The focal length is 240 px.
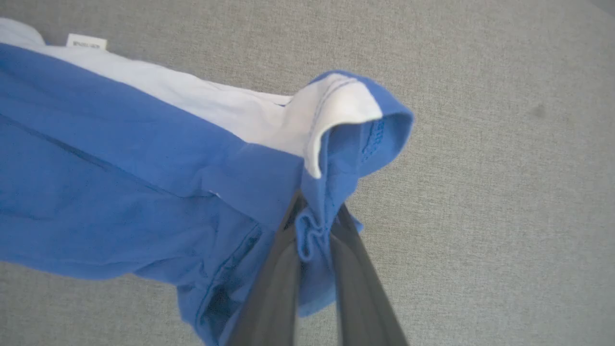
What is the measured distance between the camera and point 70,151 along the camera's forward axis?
14.1cm

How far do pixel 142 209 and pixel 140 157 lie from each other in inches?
1.24

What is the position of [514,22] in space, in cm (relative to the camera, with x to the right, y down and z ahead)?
(17.9, -13.0, 19.9)

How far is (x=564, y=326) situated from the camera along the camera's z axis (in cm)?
18.6

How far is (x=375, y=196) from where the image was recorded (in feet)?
0.549

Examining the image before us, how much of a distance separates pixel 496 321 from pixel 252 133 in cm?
23.0

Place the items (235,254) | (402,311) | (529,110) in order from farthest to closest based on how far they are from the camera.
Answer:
(529,110)
(402,311)
(235,254)

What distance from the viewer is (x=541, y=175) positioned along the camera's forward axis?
18.7 centimetres

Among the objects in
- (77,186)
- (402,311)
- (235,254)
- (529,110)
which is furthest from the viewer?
(529,110)

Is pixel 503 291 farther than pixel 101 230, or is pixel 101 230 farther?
pixel 503 291

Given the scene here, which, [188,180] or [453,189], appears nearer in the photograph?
[188,180]

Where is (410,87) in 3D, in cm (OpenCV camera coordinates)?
(7.5, -6.2, 17.7)

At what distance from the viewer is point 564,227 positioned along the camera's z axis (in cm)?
18.8

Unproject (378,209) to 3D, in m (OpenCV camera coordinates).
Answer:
(0.049, 0.027, 0.167)

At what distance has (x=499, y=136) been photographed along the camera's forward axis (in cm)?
18.4

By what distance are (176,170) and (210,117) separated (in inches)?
1.56

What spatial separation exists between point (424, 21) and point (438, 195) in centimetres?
13.7

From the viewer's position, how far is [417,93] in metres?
0.177

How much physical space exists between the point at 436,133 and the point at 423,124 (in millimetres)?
12

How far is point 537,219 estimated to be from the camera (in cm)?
18.5

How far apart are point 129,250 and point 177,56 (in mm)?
128

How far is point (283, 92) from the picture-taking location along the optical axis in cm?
16.5
